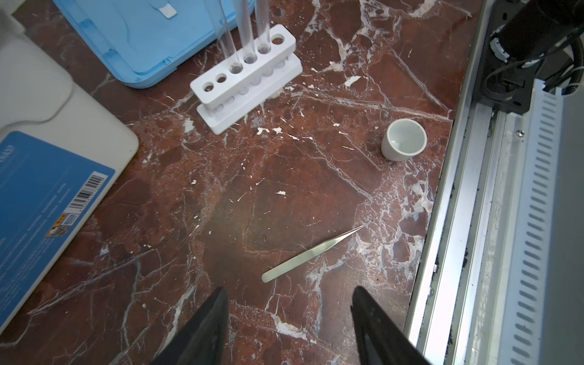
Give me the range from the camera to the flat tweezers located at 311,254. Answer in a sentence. The flat tweezers located at 311,254 appears at a camera distance of 23.9 centimetres.
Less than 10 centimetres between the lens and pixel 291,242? No
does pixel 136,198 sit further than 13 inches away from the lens No
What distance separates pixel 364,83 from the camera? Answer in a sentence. The estimated depth of pixel 364,83 from the camera is 30.4 centimetres.
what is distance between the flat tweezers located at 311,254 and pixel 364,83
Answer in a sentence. Between the flat tweezers located at 311,254 and pixel 364,83, the distance is 24.1 centimetres.
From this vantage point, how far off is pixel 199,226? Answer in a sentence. Along the camera's viewing axis, pixel 199,226 is 25.0 centimetres out.
